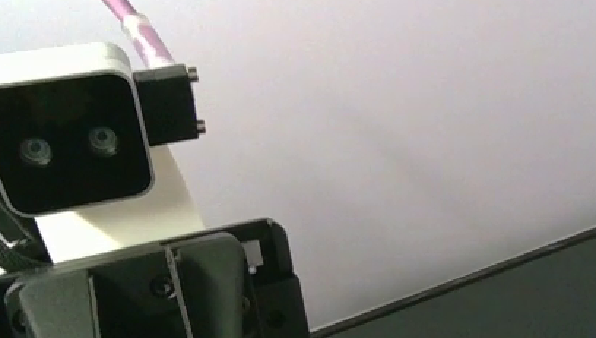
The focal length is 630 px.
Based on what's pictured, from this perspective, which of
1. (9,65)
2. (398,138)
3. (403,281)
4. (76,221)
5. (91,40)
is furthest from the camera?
(403,281)

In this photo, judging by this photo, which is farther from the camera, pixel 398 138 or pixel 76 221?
pixel 398 138

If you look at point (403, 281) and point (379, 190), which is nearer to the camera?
point (379, 190)

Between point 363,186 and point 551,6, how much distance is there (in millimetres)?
294

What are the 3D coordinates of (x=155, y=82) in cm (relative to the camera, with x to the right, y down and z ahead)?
(-4.1, -2.5, 19.5)

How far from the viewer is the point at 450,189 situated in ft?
2.53

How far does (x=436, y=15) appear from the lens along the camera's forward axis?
68.0 cm

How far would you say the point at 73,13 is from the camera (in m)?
0.60

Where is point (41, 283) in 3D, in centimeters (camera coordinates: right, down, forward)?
(-7.3, 3.3, 18.7)

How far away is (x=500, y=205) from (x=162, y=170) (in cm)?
65.9

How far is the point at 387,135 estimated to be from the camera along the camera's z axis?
2.366ft

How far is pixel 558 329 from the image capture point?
2.085ft

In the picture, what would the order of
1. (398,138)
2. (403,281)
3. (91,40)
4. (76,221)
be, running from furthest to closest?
(403,281), (398,138), (91,40), (76,221)

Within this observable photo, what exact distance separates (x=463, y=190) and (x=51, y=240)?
2.064 feet

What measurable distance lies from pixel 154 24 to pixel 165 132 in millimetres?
444

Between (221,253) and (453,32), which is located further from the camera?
(453,32)

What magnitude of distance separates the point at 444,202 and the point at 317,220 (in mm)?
165

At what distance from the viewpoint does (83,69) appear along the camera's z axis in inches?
7.03

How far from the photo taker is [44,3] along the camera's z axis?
1.937ft

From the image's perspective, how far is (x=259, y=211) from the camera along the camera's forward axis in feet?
2.36

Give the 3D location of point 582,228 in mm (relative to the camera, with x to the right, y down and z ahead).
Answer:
(402, 84, 853)

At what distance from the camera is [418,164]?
29.39 inches

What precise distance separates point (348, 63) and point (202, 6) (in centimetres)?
15.8
